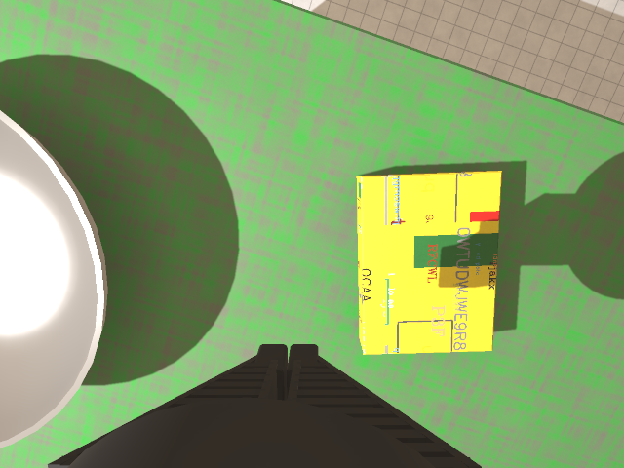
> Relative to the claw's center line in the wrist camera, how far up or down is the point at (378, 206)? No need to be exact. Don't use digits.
up: two inches
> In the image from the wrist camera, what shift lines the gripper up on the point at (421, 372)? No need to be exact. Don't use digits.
right: three inches, then down: two inches
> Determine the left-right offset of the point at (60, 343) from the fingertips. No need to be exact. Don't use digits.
left: five inches
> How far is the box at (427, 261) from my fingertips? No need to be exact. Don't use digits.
four inches
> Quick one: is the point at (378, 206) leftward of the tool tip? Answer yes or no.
no
